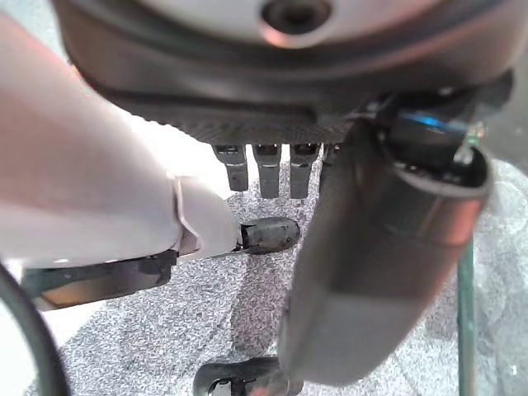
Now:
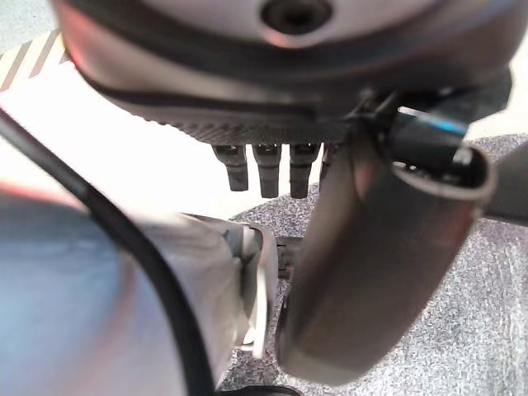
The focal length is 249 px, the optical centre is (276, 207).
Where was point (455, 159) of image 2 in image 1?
on the gripper
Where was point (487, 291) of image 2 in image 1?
hidden
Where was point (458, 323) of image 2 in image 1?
hidden
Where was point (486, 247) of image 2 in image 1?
hidden
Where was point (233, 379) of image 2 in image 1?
[236, 349]
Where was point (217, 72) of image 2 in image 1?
on the gripper
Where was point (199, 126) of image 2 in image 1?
on the gripper
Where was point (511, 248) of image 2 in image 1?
hidden
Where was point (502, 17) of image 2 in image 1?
on the gripper
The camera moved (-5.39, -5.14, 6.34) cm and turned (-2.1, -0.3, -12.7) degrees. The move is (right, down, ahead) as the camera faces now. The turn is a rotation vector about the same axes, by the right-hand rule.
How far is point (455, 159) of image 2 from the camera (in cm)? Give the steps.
Match in image 1: it moves with the camera, so can't triangulate
Estimated depth ~ 5.6 cm
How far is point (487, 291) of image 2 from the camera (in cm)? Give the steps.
Match in image 1: hidden, so can't triangulate
Estimated depth ~ 42.5 cm
